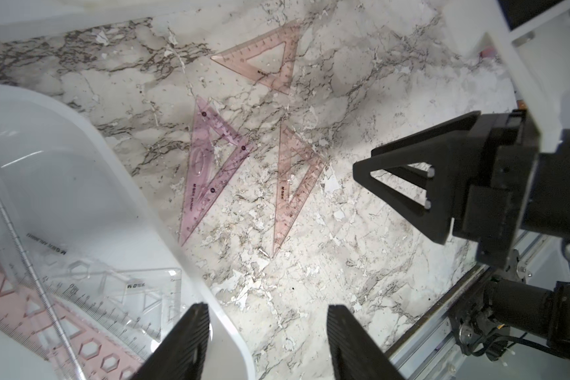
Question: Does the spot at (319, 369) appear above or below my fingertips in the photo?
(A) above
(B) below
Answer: (B)

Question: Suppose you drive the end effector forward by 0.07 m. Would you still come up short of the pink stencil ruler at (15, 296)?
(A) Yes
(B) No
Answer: (B)

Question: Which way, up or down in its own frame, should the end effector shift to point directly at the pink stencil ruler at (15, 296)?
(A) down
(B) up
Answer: (A)

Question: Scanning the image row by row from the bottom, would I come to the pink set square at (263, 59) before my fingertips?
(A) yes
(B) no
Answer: (B)

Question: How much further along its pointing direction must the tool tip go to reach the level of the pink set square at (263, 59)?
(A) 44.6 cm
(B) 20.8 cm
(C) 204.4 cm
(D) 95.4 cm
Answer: (B)

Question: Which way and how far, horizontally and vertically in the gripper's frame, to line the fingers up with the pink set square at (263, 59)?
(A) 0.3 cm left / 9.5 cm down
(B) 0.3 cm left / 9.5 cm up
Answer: (B)

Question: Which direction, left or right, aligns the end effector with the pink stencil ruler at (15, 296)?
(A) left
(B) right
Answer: (A)

